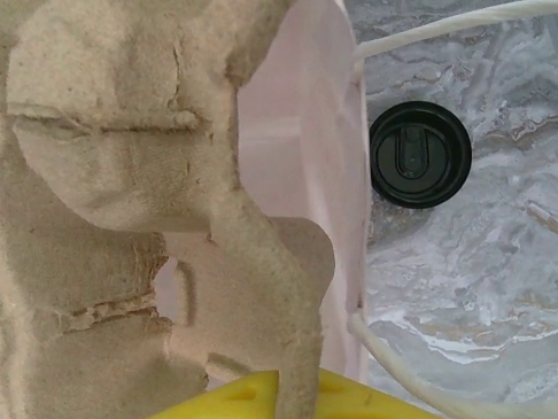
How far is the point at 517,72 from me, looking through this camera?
about 40.7 cm
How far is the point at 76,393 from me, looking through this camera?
about 11.8 cm
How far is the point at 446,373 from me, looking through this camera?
about 36.6 cm
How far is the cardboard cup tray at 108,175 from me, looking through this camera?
about 6.9 cm
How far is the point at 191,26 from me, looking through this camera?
about 6.6 cm
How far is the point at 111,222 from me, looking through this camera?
about 7.7 cm
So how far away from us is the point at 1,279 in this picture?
about 10.7 cm
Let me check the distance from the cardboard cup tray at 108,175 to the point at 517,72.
about 43.3 cm
